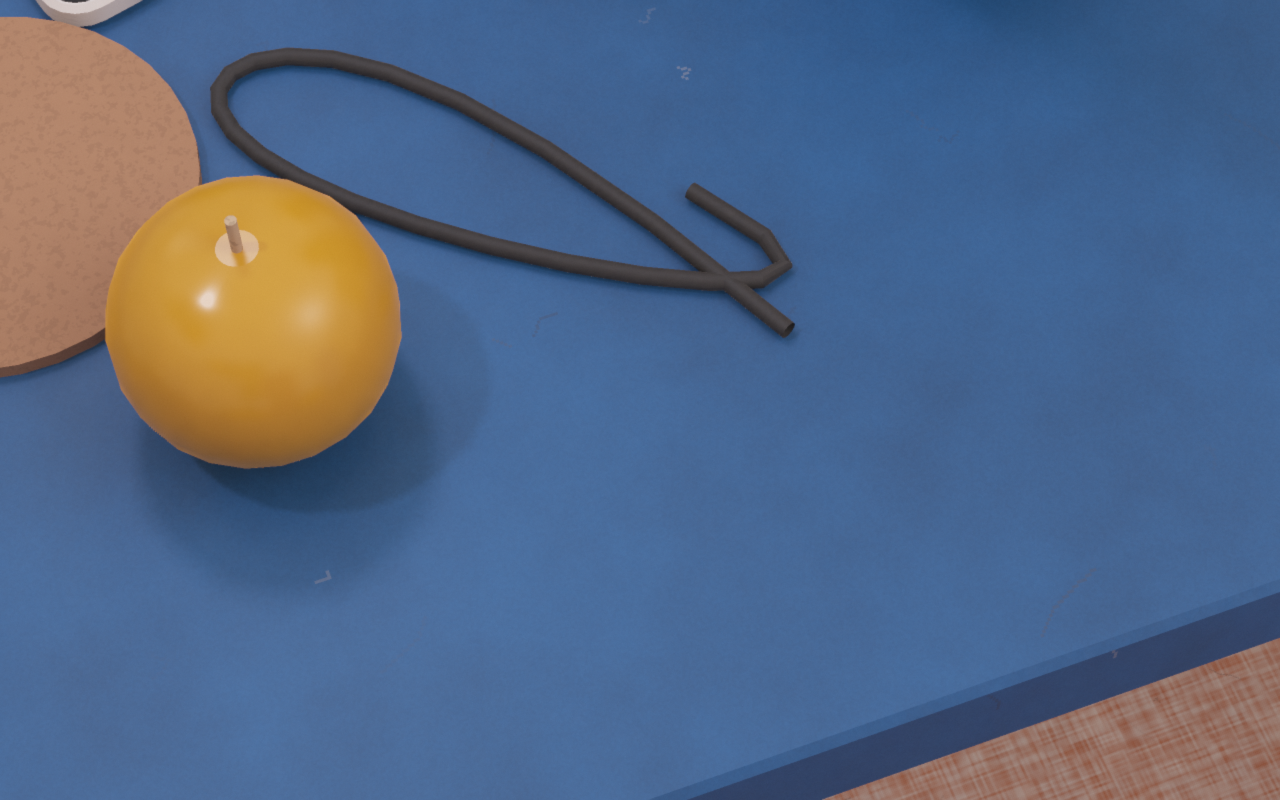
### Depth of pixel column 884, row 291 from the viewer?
666 millimetres.

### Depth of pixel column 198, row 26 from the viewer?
705 millimetres.

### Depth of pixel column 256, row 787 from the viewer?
607 millimetres.

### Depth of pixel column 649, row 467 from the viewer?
644 millimetres.

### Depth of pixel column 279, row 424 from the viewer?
609 millimetres.

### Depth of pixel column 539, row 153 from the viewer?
683 millimetres.

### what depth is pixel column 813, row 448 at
646 millimetres.

